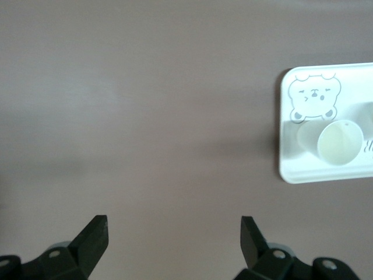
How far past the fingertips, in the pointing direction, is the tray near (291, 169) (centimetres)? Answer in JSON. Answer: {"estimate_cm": 27.9}
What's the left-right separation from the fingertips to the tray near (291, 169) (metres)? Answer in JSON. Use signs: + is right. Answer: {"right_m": 0.213}
